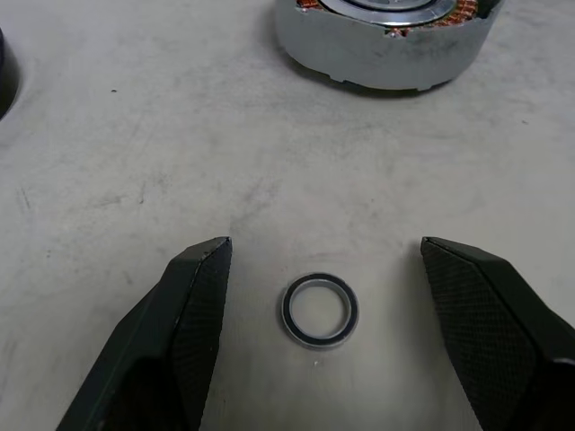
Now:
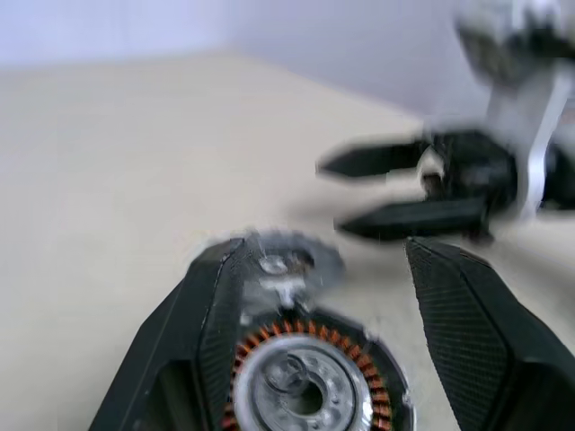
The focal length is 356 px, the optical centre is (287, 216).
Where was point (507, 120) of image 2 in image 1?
out of view
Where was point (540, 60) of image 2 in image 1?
out of view
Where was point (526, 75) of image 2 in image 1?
out of view
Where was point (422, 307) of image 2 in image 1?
on the gripper
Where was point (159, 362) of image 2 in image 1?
on the gripper
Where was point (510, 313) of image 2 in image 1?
on the gripper
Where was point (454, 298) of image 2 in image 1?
on the gripper
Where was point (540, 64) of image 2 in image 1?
out of view
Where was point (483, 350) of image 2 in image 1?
on the gripper
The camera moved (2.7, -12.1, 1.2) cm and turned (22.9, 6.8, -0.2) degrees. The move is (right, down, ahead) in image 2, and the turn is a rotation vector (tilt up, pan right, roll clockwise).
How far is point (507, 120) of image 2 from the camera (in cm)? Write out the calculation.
In image 1: out of view, so can't triangulate
Depth by eye ≈ 18.9 cm
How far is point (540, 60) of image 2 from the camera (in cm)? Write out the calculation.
In image 1: out of view, so can't triangulate
Depth by eye ≈ 15.6 cm
